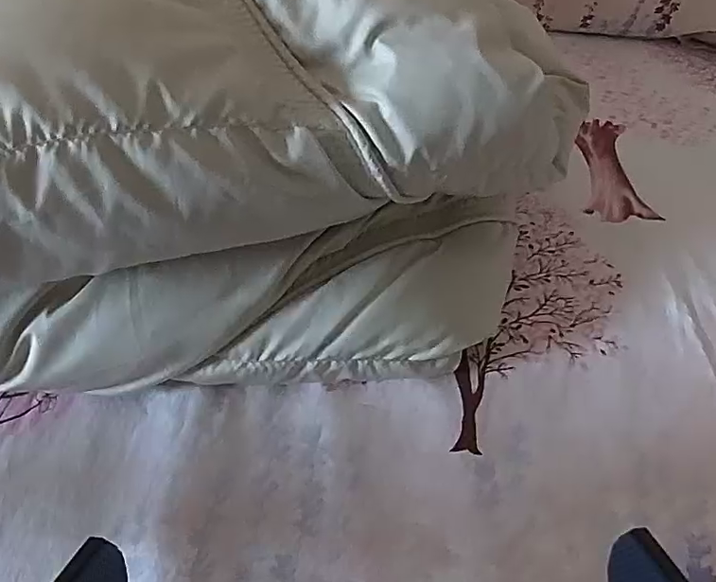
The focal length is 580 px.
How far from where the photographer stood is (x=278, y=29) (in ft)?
0.411

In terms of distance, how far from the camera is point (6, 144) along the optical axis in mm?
97

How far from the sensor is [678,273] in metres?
0.200

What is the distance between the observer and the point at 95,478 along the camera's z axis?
0.149 m

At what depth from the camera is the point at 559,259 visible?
206 mm

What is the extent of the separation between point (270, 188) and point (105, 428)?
97 millimetres

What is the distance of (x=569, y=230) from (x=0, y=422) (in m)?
0.220

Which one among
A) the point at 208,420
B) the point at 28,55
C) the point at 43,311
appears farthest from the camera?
the point at 208,420

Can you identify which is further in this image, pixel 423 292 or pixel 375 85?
pixel 423 292

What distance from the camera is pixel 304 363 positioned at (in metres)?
0.158

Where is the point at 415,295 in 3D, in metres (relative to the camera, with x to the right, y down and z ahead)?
(0.015, 0.001, 0.155)

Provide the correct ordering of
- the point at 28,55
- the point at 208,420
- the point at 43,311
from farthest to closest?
the point at 208,420, the point at 43,311, the point at 28,55

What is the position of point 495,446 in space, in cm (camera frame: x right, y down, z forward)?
(3.7, 4.2, 15.1)

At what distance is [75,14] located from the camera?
106 mm

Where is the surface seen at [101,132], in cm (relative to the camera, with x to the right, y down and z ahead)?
(-4.9, -3.2, 10.2)

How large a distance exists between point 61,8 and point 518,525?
0.539 ft

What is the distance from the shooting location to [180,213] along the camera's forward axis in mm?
111

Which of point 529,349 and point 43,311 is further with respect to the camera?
point 529,349

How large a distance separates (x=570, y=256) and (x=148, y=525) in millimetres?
169

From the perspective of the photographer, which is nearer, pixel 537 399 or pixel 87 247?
pixel 87 247

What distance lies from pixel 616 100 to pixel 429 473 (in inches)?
10.48

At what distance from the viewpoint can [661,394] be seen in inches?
6.31

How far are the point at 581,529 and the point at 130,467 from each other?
0.124 metres
